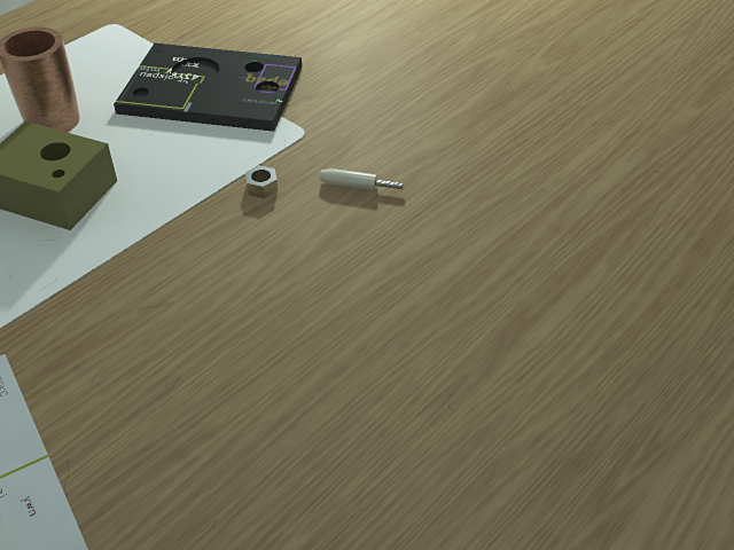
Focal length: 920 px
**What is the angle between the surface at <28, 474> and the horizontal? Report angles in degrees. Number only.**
0

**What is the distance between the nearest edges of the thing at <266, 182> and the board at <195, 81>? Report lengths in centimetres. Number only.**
5

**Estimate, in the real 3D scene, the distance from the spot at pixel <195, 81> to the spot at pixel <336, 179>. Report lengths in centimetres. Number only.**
16

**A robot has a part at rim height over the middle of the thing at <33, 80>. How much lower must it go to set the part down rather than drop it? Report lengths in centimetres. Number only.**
6

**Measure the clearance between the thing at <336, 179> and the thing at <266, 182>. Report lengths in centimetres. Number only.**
3

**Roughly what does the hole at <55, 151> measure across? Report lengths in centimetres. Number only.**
2

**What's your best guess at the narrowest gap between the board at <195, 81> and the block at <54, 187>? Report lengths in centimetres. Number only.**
6

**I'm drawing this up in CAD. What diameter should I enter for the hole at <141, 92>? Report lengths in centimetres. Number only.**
1

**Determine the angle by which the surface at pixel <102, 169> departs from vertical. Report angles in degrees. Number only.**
0

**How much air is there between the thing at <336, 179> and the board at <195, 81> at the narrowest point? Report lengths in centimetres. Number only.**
6

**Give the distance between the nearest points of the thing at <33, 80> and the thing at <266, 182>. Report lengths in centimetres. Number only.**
14

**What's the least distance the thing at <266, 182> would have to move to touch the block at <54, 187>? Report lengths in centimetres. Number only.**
9

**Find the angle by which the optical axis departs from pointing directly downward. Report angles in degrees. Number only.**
45

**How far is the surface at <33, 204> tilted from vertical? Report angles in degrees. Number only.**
0

